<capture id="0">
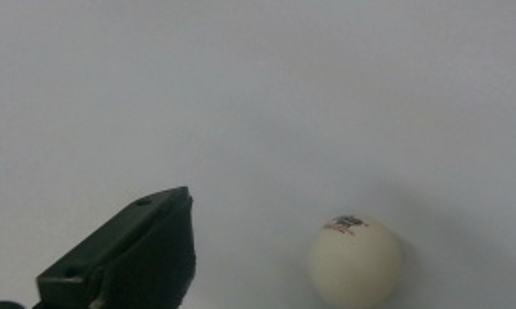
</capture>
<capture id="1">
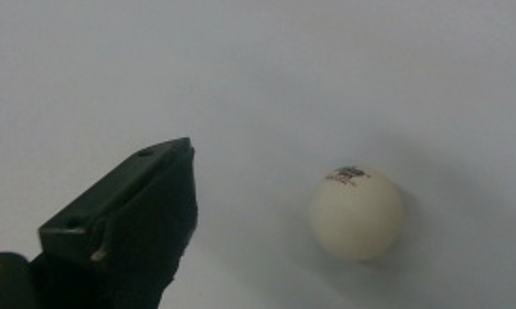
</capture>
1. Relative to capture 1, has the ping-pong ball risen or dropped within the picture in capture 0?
Dropped.
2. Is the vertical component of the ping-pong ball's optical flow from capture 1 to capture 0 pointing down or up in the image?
Down.
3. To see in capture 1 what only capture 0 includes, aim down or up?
Up.
